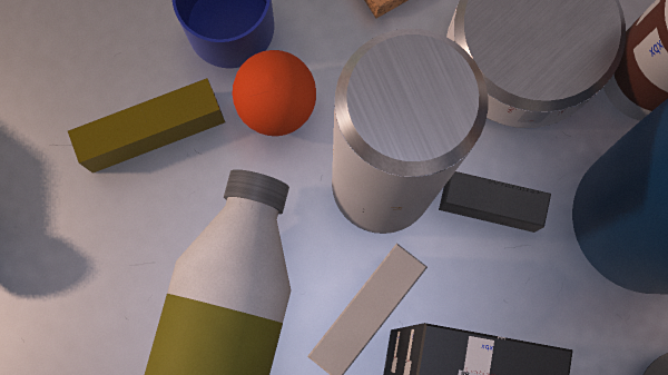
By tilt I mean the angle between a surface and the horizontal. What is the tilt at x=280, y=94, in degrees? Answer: 24
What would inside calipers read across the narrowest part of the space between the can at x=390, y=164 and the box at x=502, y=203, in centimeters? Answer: 0.5
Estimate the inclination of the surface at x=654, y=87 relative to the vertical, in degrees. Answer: 0
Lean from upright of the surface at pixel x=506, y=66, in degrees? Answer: 90
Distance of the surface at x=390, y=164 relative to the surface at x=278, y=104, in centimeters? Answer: 11.7
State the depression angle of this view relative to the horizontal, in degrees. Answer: 77
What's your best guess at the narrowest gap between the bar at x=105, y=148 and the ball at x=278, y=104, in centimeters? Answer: 0.8
